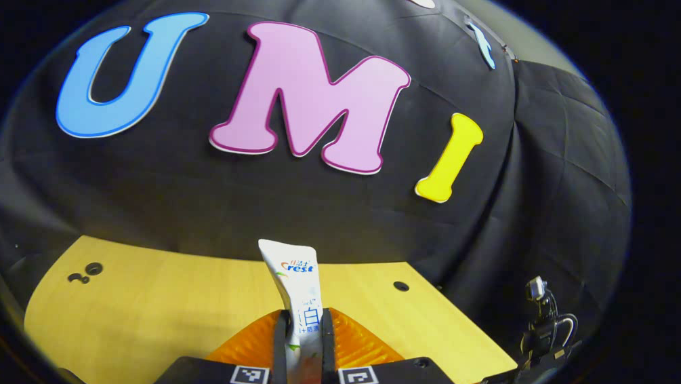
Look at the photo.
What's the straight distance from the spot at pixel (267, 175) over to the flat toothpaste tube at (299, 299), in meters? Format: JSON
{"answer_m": 0.329}
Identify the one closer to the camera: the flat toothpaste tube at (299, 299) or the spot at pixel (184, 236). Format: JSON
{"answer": "flat toothpaste tube at (299, 299)"}
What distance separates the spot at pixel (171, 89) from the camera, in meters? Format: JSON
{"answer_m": 0.250}
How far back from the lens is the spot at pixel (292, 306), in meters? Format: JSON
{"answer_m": 0.110}
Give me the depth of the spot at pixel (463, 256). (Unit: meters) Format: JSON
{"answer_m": 0.818}
